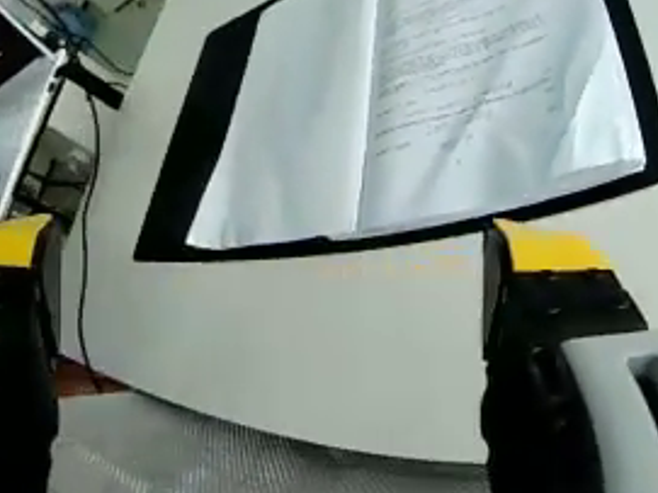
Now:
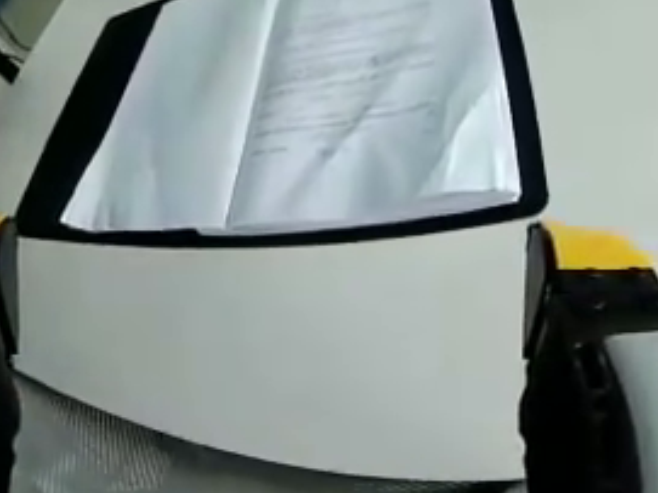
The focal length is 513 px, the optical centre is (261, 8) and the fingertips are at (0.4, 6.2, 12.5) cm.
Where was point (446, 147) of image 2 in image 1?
[570, 123]
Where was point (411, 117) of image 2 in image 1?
[530, 97]
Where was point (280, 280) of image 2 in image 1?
[416, 277]
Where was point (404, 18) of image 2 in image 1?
out of view
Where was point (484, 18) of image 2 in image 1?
out of view
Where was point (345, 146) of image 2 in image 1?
[468, 135]
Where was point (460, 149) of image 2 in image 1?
[583, 123]
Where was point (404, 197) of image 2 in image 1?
[533, 179]
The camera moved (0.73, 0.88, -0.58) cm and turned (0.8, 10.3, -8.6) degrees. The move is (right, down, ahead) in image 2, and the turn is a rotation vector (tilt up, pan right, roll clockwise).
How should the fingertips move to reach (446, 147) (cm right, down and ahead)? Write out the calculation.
Same point in image 1: (570, 123)
Lens distortion: too large to triangulate
Depth ≈ 26.5 cm
Right of the camera ≈ 10.3 cm
Down from the camera ≈ 7.7 cm
Offset = (right, down, depth) − fingertips = (10.3, 7.7, 26.5) − (0.4, 6.2, 12.5) = (9.9, 1.5, 14.0) cm
Between the fingers? no
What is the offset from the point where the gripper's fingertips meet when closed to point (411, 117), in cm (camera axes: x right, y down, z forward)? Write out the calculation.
Same point in image 1: (530, 97)
Lens distortion: too large to triangulate
Depth ≈ 29.9 cm
Right of the camera ≈ 9.2 cm
Down from the camera ≈ 6.7 cm
Offset = (right, down, depth) − fingertips = (9.2, 6.7, 29.9) − (0.4, 6.2, 12.5) = (8.8, 0.5, 17.4) cm
Between the fingers? no
